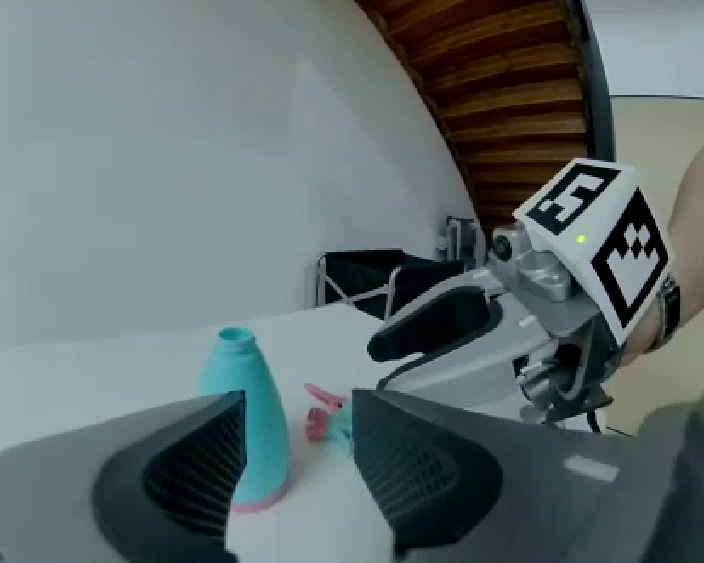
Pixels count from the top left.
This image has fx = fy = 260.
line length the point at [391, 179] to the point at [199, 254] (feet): 4.5
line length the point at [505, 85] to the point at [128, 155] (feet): 7.9
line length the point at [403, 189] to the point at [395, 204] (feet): 0.5
